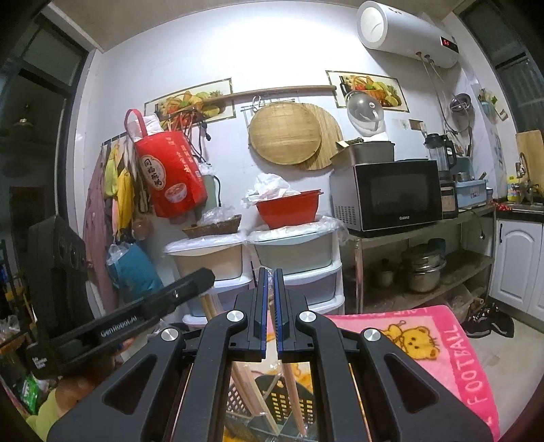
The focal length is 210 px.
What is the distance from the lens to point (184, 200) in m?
0.90

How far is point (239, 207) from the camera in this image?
0.96 meters

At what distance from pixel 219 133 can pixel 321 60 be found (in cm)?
84.6

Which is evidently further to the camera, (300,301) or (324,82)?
(324,82)

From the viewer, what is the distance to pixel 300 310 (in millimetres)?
87

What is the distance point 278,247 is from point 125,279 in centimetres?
79.0

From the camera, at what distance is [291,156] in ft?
3.41

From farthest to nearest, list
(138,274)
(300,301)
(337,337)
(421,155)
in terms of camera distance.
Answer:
(421,155)
(138,274)
(300,301)
(337,337)

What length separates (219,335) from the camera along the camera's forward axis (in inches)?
2.67

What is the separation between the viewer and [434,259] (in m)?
0.76

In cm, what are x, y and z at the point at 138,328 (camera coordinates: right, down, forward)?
(-7.9, 6.3, 9.5)

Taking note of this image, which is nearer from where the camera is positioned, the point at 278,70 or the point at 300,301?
the point at 300,301

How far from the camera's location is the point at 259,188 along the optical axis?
88.8 centimetres

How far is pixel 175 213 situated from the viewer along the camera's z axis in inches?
36.55

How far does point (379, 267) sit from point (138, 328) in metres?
1.16

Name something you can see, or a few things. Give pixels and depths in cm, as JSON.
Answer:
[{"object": "black basket", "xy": [281, 401], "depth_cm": 24.7}]

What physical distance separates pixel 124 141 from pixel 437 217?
1754 mm

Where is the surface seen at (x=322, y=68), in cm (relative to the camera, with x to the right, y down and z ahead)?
(33.7, -100.0, 104.0)
